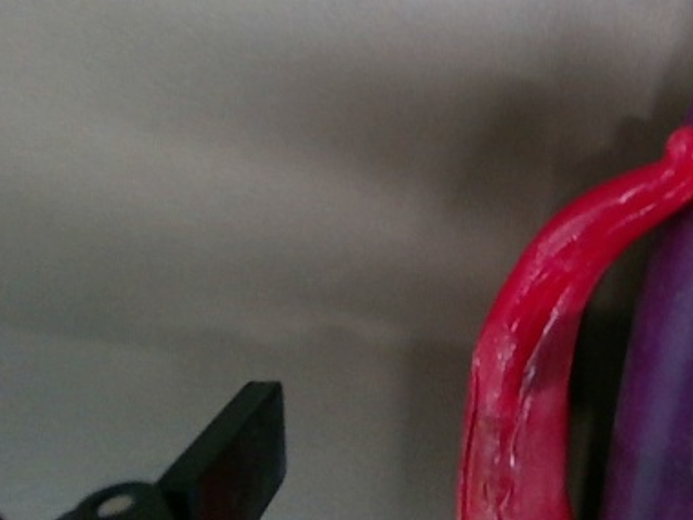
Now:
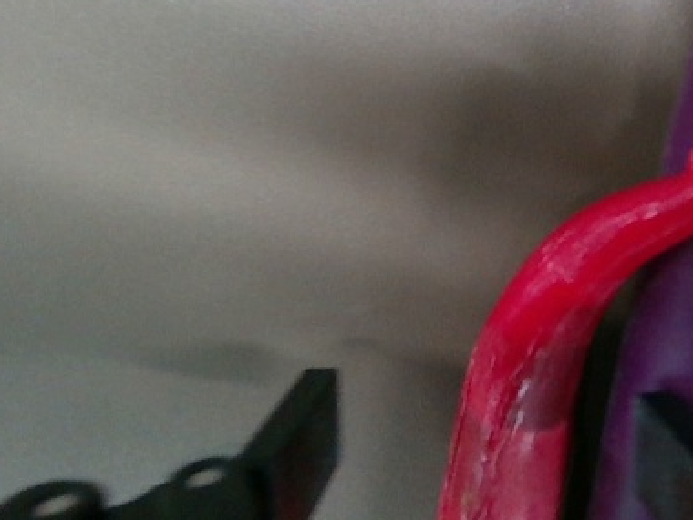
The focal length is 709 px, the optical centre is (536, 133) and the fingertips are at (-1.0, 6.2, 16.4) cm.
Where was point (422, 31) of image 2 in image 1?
[415, 52]
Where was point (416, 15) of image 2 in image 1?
[410, 38]
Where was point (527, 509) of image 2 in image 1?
[543, 483]
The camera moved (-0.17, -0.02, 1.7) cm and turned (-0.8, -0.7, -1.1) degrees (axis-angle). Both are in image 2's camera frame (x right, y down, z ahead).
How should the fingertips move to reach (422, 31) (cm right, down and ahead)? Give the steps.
Match in image 1: (415, 52)
Lens distortion: small
Without the rotation = (415, 52) rotated by (0.8, 0.7, 1.1) degrees = (425, 40)
Disparity in y = 40 − 31 = 9 px, too small to triangulate
Depth ≈ 15.0 cm
Right of the camera = (x − centre x) × depth ÷ focal length = (422 − 536) × 15.0 ÷ 709 = -2.4 cm
Down from the camera = (y − centre y) × depth ÷ focal length = (31 − 133) × 15.0 ÷ 709 = -2.2 cm
From the fingertips = (right, down, depth) − fingertips = (-2.4, -2.2, 15.0) − (-1.0, 6.2, 16.4) = (-1.4, -8.4, -1.4) cm
Would closing now pinch that exact spot? no
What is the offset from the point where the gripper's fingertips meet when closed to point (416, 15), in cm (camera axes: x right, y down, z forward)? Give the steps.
Match in image 1: (410, 38)
Lens distortion: small
Without the rotation = (410, 38) rotated by (0.8, 0.7, 1.1) degrees = (421, 26)
Disparity in y = 26 − 15 = 11 px
Pixels from centre = 26 − 133 = -107 px
Depth = (focal length × move down − pixels from centre × move ahead) ÷ disparity = (709 × (-0.02) − (-107) × 1.7) ÷ 11 = (-14.18 − (-181.9)) ÷ 11 = 167.72 ÷ 11 = 15.2 cm
Right of the camera = (x − centre x) × depth ÷ focal length = (416 − 536) × 15.2 ÷ 709 = -2.6 cm
Down from the camera = (y − centre y) × depth ÷ focal length = (15 − 133) × 15.2 ÷ 709 = -2.5 cm
From the fingertips = (right, down, depth) − fingertips = (-2.6, -2.5, 15.2) − (-1.0, 6.2, 16.4) = (-1.6, -8.7, -1.2) cm
Would closing now pinch that exact spot? no
